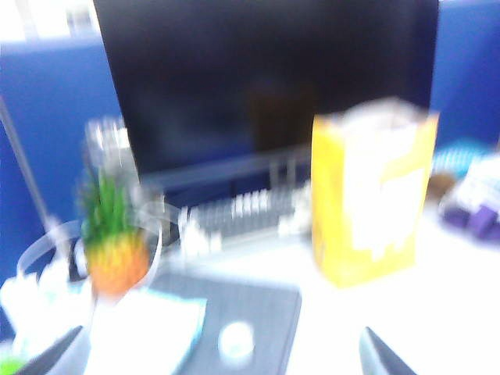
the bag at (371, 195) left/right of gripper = Right
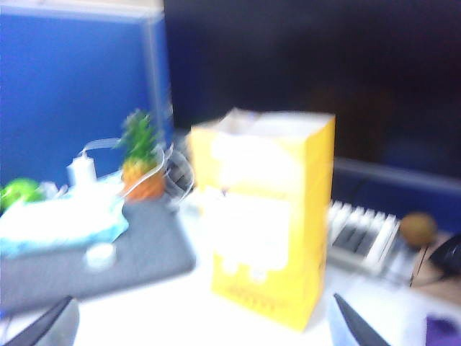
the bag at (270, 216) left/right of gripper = Right
